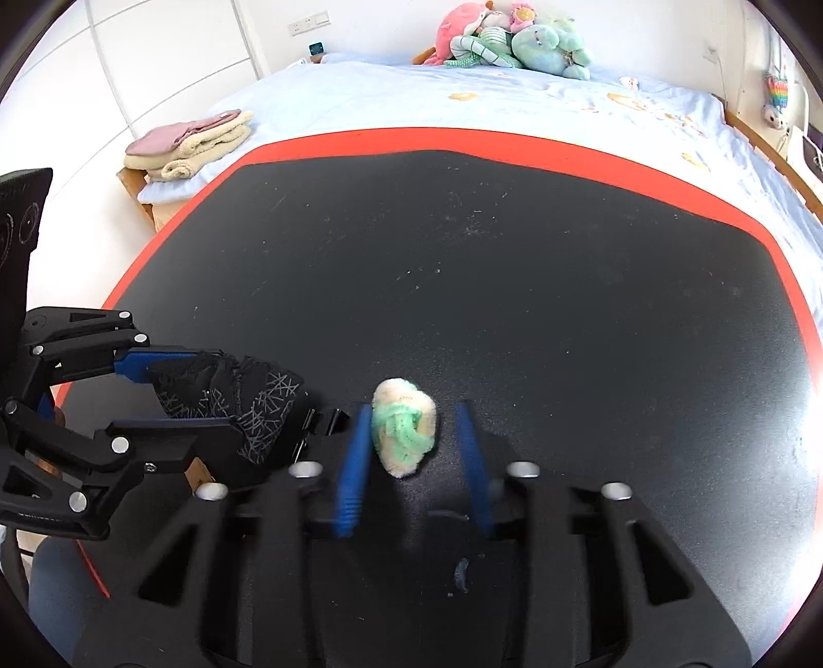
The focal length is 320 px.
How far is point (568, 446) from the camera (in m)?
0.112
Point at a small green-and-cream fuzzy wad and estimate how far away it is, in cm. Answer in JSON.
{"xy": [406, 434], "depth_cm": 11.1}
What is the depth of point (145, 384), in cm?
10.3
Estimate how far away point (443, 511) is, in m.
0.107
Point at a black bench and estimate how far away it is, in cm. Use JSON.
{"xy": [514, 282], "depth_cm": 16.2}
